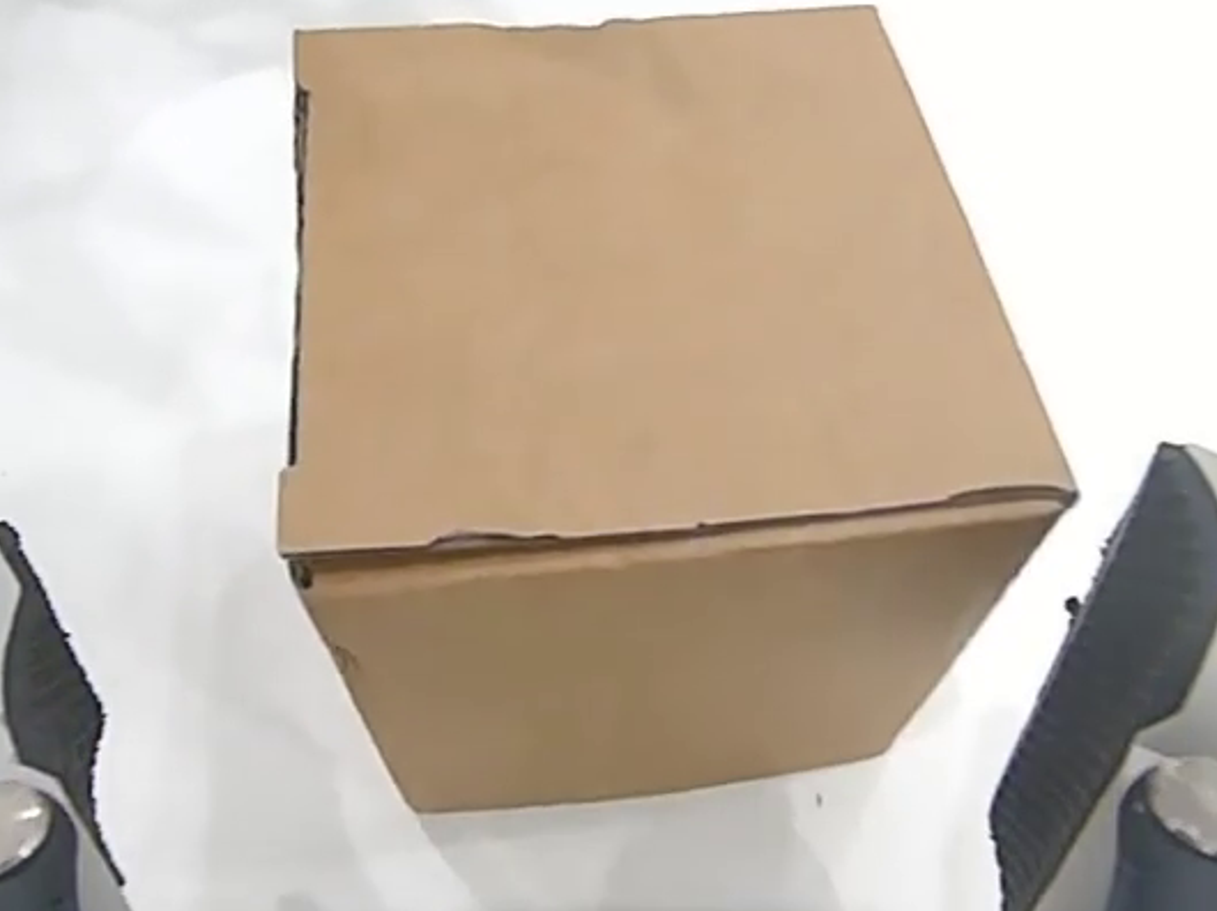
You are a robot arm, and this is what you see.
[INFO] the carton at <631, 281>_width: 0.080 metres
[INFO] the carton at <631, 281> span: 0.115 metres
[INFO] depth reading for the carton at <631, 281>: 0.127 metres
